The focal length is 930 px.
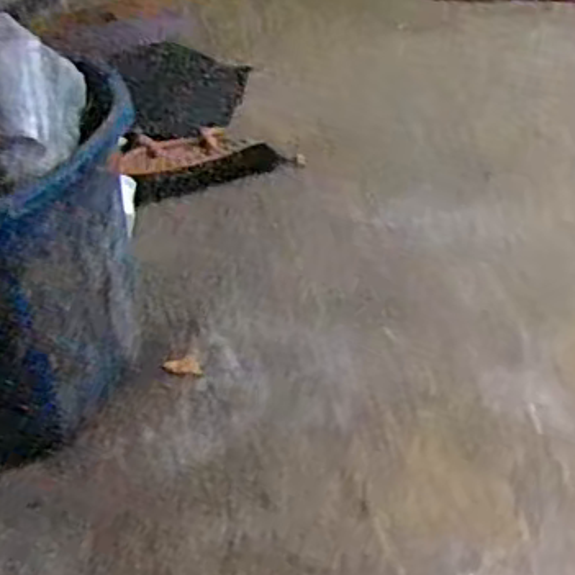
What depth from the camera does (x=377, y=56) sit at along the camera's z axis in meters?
1.533

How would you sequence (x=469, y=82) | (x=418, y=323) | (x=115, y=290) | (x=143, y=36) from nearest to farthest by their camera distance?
(x=115, y=290), (x=418, y=323), (x=143, y=36), (x=469, y=82)

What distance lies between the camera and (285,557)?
32.52 inches

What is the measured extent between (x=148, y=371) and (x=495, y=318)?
380 mm

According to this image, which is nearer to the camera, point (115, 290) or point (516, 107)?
point (115, 290)

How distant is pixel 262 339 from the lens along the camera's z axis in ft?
3.400

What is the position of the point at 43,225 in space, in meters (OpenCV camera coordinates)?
(-0.216, -0.055, 0.815)

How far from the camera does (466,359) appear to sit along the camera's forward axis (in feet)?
3.228

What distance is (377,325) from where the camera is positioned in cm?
102.3

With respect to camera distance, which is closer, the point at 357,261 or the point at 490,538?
the point at 490,538

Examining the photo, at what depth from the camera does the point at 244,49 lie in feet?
4.894

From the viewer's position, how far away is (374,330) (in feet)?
3.341

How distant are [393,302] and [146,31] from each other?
549 mm

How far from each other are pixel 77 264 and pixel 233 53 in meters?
0.716

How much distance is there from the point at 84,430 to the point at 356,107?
0.706m

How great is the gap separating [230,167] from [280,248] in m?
0.205

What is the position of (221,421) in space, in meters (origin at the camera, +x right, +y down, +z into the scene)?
(-0.067, 0.135, 0.958)

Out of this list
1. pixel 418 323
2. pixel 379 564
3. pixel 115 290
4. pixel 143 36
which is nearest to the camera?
pixel 379 564

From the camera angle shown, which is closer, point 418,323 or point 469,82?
point 418,323

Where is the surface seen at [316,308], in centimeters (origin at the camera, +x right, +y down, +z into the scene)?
(3.3, 2.3, 105.1)

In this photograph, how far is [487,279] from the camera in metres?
1.073

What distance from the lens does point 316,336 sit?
3.360 feet

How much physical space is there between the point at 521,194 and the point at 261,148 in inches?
14.77
